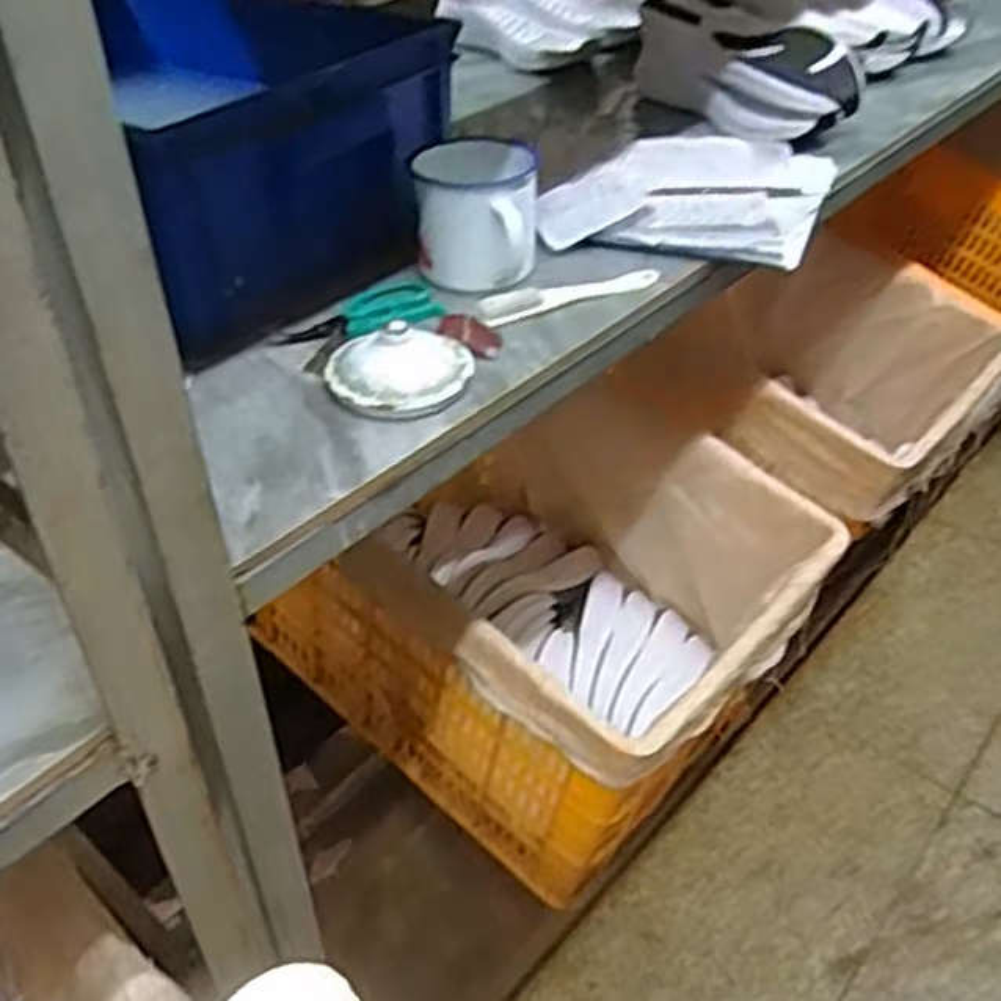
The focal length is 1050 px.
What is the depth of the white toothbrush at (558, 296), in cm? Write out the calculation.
Edges: (477, 317), (656, 270)
True size across the line of sight ≈ 15.1 cm
Size in the image = √((656 - 477)² + (317 - 270)²) = 185 px
Depth = focal length × true size / size in the image = 1050 × 15.1 / 185 = 85.7 cm
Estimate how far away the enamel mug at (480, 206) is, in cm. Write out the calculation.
Edges: (472, 137), (472, 294)
True size across the line of sight ≈ 12.9 cm
Size in the image = 294 - 137 = 157 px
Depth = focal length × true size / size in the image = 1050 × 12.9 / 157 = 86.3 cm
